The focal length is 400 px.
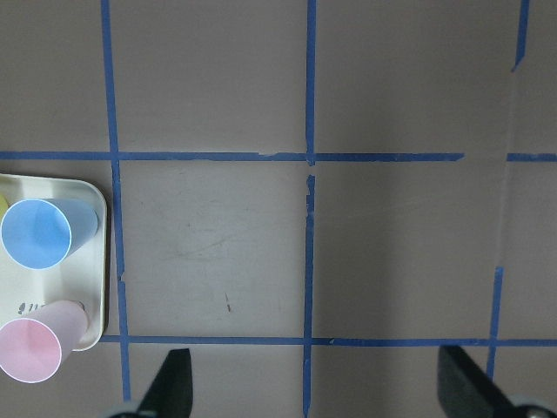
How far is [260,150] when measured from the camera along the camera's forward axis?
0.49 meters

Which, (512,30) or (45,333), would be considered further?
(45,333)

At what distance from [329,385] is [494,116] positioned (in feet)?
1.30

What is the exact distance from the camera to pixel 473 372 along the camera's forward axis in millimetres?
124

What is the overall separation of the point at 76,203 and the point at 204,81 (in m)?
0.21

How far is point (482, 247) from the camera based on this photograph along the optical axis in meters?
0.51

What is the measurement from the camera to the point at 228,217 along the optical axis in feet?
1.65

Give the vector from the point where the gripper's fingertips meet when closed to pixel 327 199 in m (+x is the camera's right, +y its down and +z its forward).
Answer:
(0.045, -0.071, 0.338)

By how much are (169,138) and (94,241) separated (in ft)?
0.53

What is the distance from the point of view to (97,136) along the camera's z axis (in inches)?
19.27

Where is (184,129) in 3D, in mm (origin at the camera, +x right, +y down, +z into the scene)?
(-117, -98, 487)

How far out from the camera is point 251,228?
0.51 meters

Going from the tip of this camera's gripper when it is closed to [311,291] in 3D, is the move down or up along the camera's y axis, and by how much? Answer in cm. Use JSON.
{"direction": "down", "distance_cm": 4.6}

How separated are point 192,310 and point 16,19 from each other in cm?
40.8

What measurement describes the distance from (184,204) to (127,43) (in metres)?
0.20

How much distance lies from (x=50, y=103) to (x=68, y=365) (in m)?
0.34

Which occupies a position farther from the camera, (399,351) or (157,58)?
(399,351)

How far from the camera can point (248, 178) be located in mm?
495

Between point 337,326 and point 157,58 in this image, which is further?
point 337,326

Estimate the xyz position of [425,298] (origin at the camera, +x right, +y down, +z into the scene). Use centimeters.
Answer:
(18.4, 11.2, 51.6)

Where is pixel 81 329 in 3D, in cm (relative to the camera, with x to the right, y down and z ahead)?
(-24.8, 14.8, 50.0)

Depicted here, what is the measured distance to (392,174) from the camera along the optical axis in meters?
0.49

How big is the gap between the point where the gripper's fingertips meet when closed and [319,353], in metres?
0.39

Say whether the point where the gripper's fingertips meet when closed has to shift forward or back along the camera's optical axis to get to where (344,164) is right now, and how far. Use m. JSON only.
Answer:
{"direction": "forward", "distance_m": 0.331}

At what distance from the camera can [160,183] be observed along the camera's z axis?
498 mm
